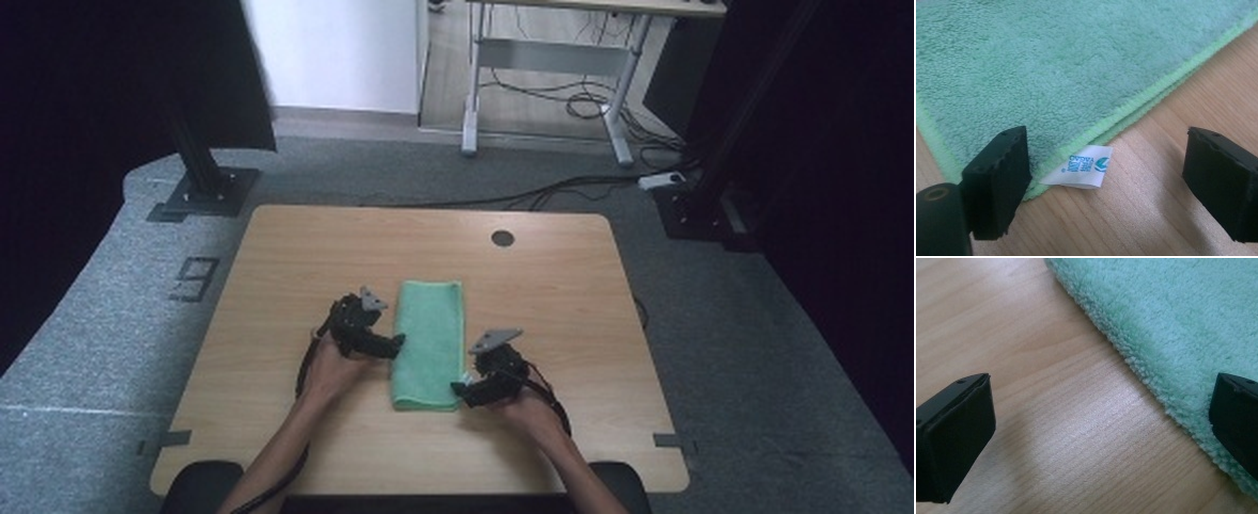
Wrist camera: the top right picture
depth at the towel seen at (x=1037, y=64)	5.2 in
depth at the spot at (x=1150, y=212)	4.0 in
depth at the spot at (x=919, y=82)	4.9 in
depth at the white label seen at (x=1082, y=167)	4.2 in
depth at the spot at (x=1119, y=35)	5.2 in
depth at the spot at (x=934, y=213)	2.1 in
